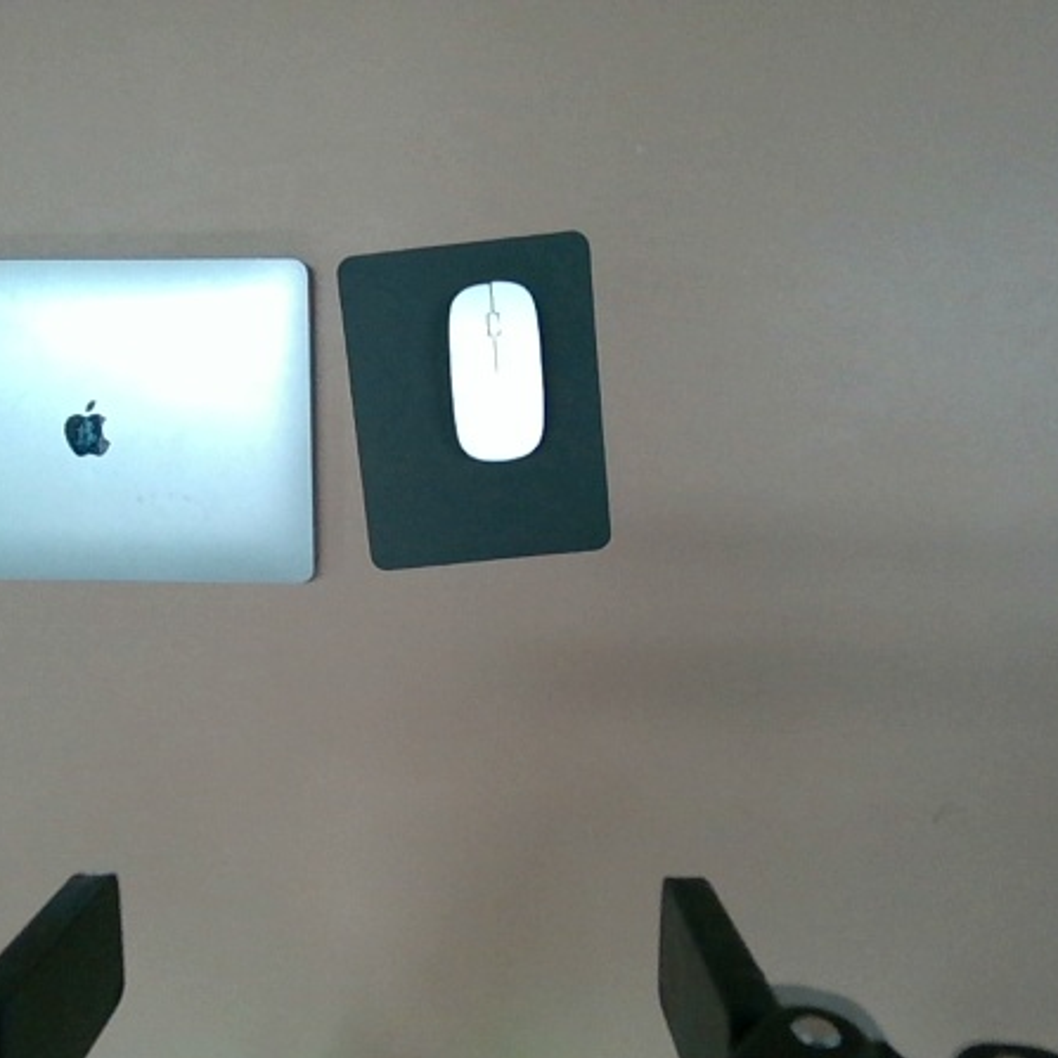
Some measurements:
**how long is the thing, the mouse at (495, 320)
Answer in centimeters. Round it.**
It's about 11 cm long.

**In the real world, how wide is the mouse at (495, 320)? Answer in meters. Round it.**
About 0.06 m.

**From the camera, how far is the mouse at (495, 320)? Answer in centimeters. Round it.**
Looks like 58 cm.

